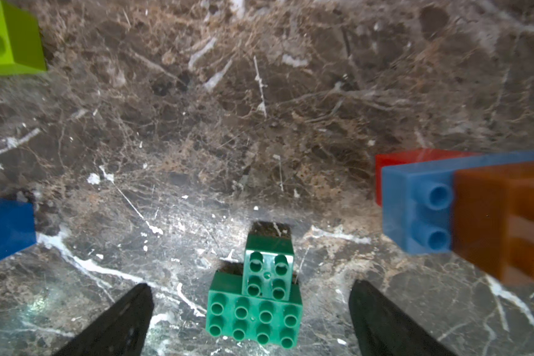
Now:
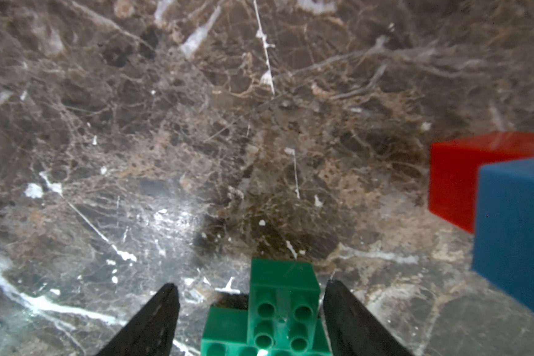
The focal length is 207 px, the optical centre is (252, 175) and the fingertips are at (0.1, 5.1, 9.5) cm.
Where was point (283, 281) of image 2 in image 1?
[269, 248]
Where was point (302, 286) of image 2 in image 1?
[283, 252]
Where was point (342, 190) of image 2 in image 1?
[313, 185]
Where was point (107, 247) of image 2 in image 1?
[142, 223]
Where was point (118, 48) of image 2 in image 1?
[162, 83]
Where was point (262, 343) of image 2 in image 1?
[252, 292]
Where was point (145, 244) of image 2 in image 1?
[170, 221]
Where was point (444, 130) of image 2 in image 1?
[384, 146]
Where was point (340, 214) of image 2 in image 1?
[312, 203]
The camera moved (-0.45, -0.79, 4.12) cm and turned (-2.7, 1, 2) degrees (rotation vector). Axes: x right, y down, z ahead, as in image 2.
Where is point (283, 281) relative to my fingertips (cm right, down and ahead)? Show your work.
Same point in image 1: (269, 248)
Lens distortion: small
With the camera's turn undone = (269, 248) rotated by (2.7, -1, -2) degrees = (267, 237)
Parallax in y = 237 - 281 = -44 px
Pixels from centre = 237 - 175 = 62 px
Depth = (focal length * move down - pixels from centre * move ahead) / parallax = (207 * (-0.79) - 62 * 4.12) / (-44) = (-163.53 - 255.44) / (-44) = -418.97 / (-44) = 9.5 cm
Right of the camera ~ 1.4 cm
Down from the camera ~ 4.6 cm
From the fingertips = (right, down, depth) - fingertips = (1.4, 4.6, 9.5) - (0.1, 5.1, 9.5) = (1.3, -0.5, 0.0) cm
Is that point where the fingertips would close? yes
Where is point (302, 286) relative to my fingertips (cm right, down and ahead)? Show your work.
Same point in image 1: (283, 252)
Lens distortion: small
With the camera's turn undone = (283, 252) rotated by (2.7, -1, -2) degrees = (281, 240)
Parallax in y = 240 - 286 = -46 px
Pixels from centre = 240 - 175 = 65 px
Depth = (focal length * move down - pixels from centre * move ahead) / parallax = (207 * (-0.79) - 65 * 4.12) / (-46) = (-163.53 - 267.8) / (-46) = -431.33 / (-46) = 9.4 cm
Right of the camera ~ 2.3 cm
Down from the camera ~ 4.7 cm
From the fingertips = (right, down, depth) - fingertips = (2.3, 4.7, 9.4) - (0.1, 5.1, 9.5) = (2.2, -0.4, -0.1) cm
Is that point where the fingertips would close? maybe
